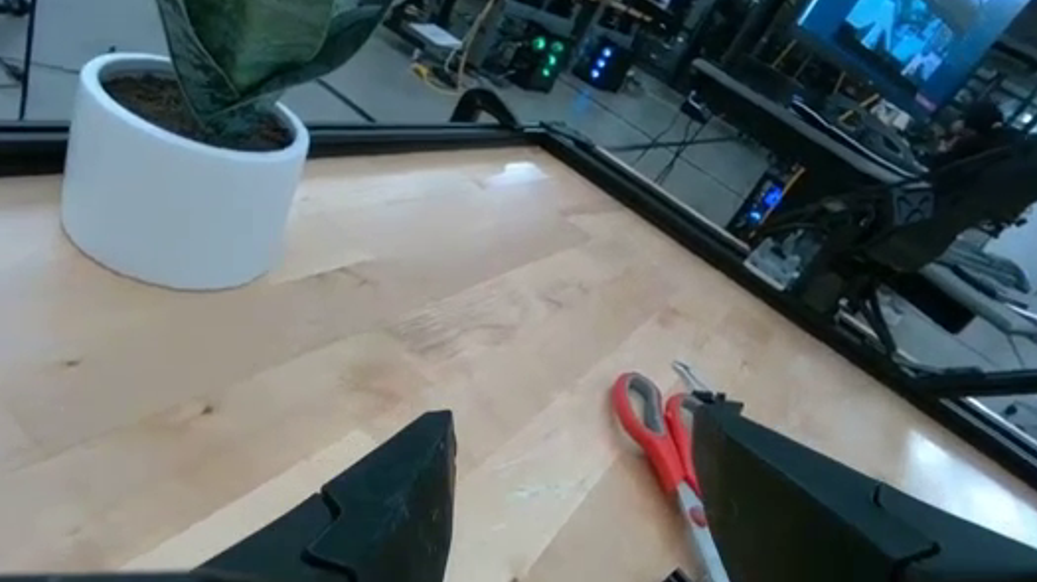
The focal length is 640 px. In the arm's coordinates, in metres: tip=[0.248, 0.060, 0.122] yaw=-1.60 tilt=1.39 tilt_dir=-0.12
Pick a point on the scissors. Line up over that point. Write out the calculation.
Scissors: at (656, 419)
Spot straight below the gripper: below the picture
Offset right in the picture ≈ 0.144 m
Offset up in the picture ≈ 0.205 m
Picture right, in the arm's axes = (cos(yaw), sin(yaw)) = (cos(-1.60), sin(-1.60)) = (-0.029, -1.000)
Picture up, in the arm's axes = (-sin(yaw), cos(yaw)) = (1.000, -0.029)
Move = offset right × picture right + offset up × picture up = 0.144 × (-0.029, -1.000) + 0.205 × (1.000, -0.029) = (0.201, -0.150) m
Target = tip + move = (0.248, 0.060) + (0.201, -0.150) = (0.449, -0.090) m
Length of the move = √(0.201² + (-0.150)²) = 0.251 m
Lined up before moving (within 0.02 m)? 0.251 ≥ 0.02, so no
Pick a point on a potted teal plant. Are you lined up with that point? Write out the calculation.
Potted teal plant: at (186, 148)
Spot straight below the gripper: below the picture
Offset right in the picture ≈ -0.125 m
Offset up in the picture ≈ 0.165 m
Picture right, in the arm's axes = (cos(yaw), sin(yaw)) = (cos(-1.60), sin(-1.60)) = (-0.029, -1.000)
Picture up, in the arm's axes = (-sin(yaw), cos(yaw)) = (1.000, -0.029)
Move = offset right × picture right + offset up × picture up = -0.125 × (-0.029, -1.000) + 0.165 × (1.000, -0.029) = (0.169, 0.120) m
Target = tip + move = (0.248, 0.060) + (0.169, 0.120) = (0.417, 0.180) m
Length of the move = √(0.169² + 0.120²) = 0.207 m
Lined up (within 0.02 m)? 0.207 ≥ 0.02, so no
